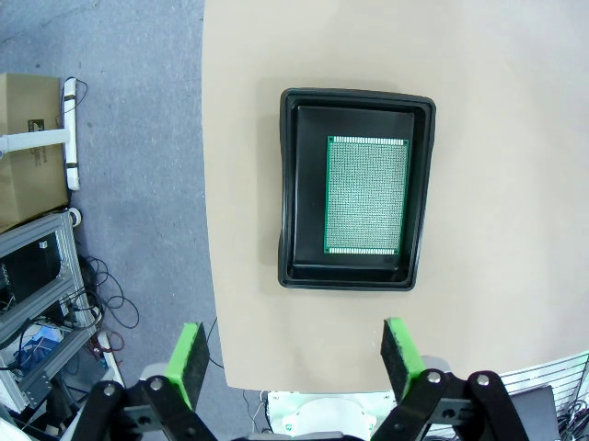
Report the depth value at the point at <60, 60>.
1084 millimeters

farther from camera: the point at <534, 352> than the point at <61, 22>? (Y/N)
N

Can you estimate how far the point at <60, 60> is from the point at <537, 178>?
1642 millimeters

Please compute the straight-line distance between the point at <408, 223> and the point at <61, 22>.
1612 millimeters

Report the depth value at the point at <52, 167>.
1161 millimeters

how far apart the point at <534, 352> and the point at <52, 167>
1642 millimeters

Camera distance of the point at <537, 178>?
316 millimeters

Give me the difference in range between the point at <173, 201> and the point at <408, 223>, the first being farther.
963 millimeters

